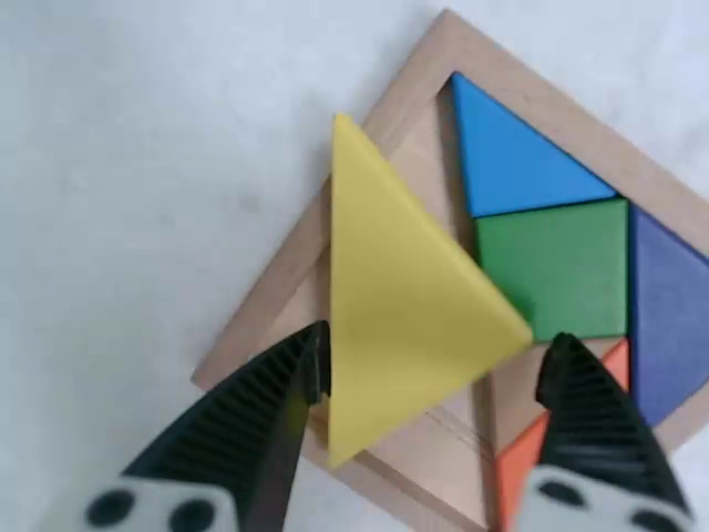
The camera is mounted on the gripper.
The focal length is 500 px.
point-to-point distance the square wooden tray at (554, 111)–the spot at pixel (162, 180) ... 10.2 centimeters.
depth to the square wooden tray at (554, 111) ... 12.0 centimeters.
lens-to-spot at pixel (162, 180) distance ... 13.6 centimeters.
line length the spot at pixel (694, 125) to the spot at pixel (619, 272) ... 3.8 centimeters.
